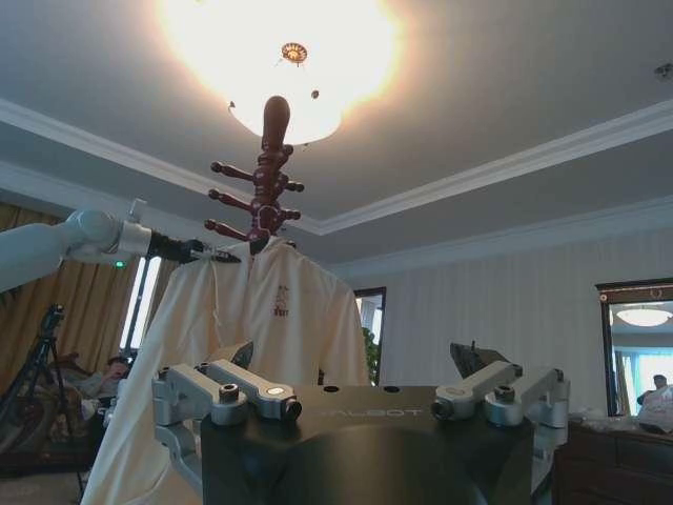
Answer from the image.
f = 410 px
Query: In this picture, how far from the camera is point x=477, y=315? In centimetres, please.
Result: 401.9
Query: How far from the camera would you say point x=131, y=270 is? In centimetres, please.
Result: 489.4
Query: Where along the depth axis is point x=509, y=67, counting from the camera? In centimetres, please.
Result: 214.1
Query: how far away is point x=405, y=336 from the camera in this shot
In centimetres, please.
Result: 467.9
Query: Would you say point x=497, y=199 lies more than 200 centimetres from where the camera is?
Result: Yes.
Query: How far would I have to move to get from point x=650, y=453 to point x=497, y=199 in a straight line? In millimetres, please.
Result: 1937
